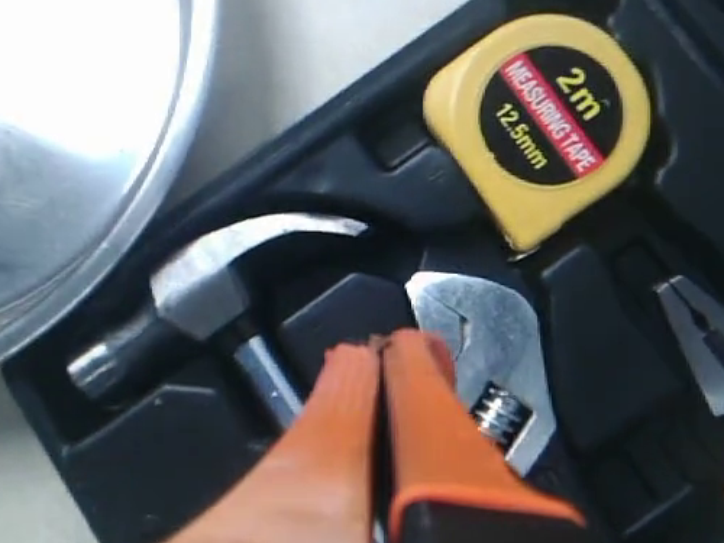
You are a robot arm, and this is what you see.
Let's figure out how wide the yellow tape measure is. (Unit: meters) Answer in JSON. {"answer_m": 0.056}
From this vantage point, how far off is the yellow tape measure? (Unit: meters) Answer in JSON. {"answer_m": 0.203}
